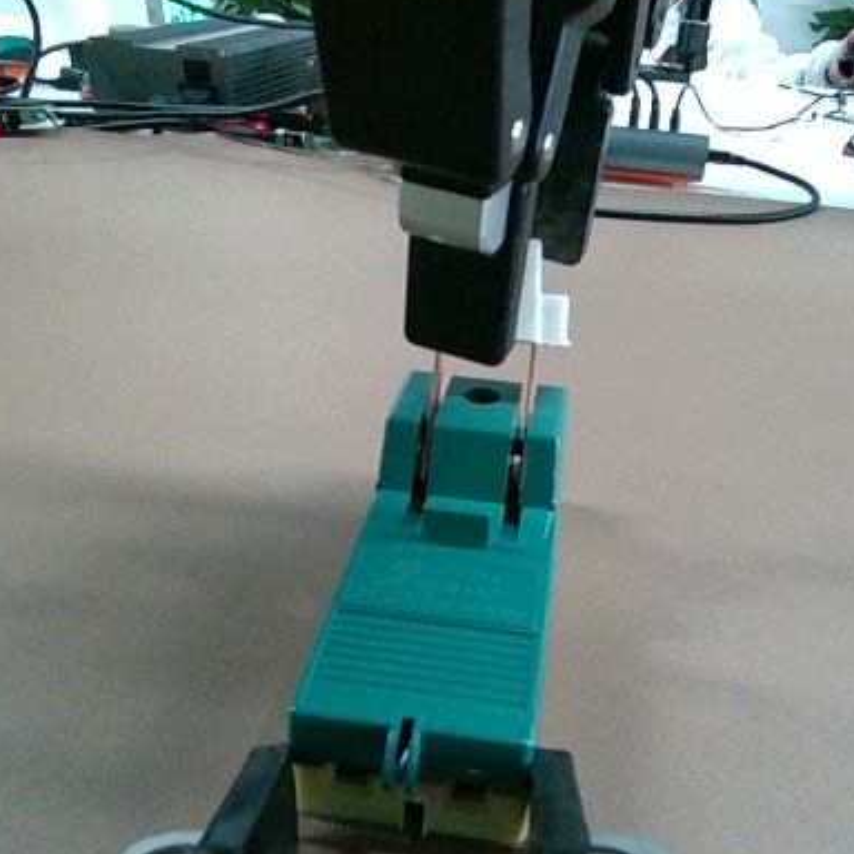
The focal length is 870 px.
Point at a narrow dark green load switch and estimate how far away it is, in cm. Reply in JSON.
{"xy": [421, 686], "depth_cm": 15.3}
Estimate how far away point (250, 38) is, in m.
0.70
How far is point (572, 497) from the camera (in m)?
0.26
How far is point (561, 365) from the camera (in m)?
0.34
